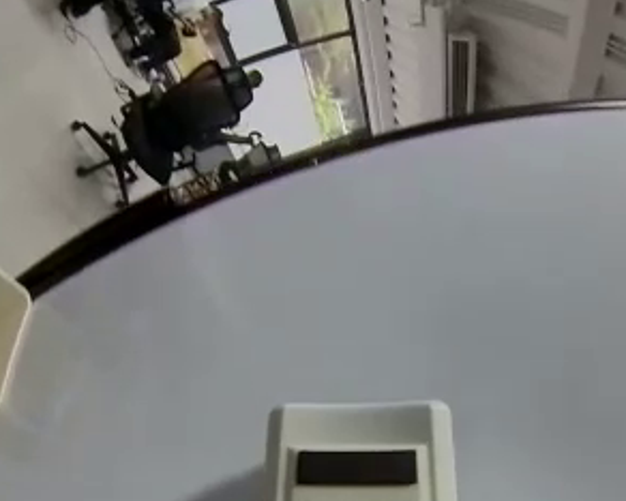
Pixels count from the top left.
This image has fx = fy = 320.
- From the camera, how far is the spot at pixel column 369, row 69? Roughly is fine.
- 153 inches
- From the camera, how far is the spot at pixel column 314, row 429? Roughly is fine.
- 3 inches
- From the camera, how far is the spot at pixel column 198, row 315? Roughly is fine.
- 7 inches
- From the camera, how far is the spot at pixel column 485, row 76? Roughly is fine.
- 87 inches
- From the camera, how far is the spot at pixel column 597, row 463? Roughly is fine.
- 3 inches
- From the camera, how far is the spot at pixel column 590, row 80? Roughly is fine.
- 53 inches
